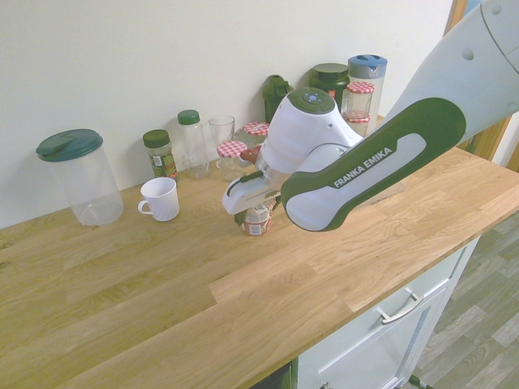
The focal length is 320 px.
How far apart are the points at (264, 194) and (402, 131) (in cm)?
32.9
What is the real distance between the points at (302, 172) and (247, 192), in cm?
15.1
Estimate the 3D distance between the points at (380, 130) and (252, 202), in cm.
32.1
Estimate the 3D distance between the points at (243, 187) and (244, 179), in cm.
1.8
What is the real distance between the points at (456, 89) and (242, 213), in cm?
44.1
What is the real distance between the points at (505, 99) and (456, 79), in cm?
4.7
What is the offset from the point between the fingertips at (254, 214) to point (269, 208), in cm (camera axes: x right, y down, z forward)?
3.6, -1.3, 1.4
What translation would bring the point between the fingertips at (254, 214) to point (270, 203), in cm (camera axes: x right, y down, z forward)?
3.8, -2.6, 0.2
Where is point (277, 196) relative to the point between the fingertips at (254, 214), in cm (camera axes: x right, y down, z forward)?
5.3, -4.2, -3.3
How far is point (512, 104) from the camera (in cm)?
30.1
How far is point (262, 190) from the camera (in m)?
0.606
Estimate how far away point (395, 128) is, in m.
0.328
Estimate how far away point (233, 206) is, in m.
0.584
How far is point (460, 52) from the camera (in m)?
0.299
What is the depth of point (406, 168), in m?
0.344
